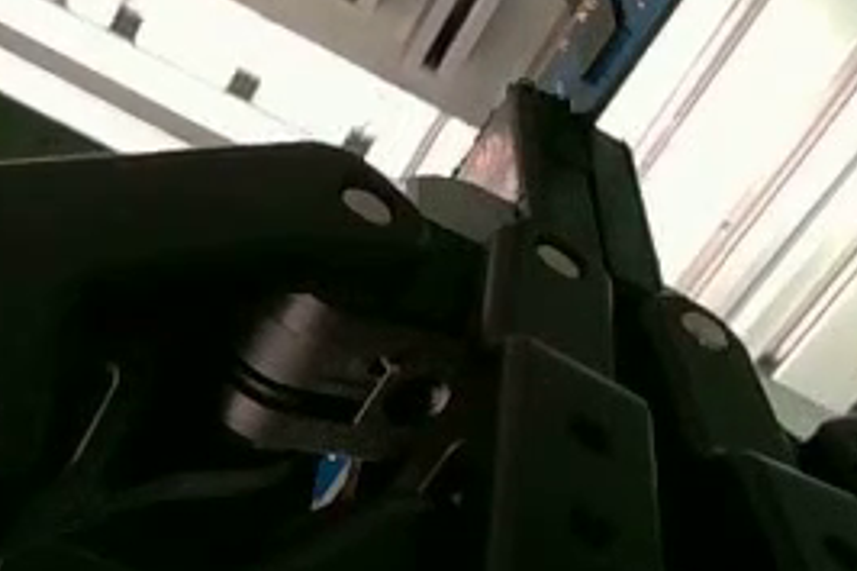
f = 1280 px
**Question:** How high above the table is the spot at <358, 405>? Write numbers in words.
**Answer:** Twenty-eight centimetres

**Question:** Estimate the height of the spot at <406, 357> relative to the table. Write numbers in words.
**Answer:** Twenty-eight centimetres

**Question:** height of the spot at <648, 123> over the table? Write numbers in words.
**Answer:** Zero centimetres

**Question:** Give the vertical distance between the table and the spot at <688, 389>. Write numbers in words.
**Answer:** Twenty-seven centimetres

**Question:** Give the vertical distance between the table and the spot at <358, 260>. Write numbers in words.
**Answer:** Twenty-eight centimetres

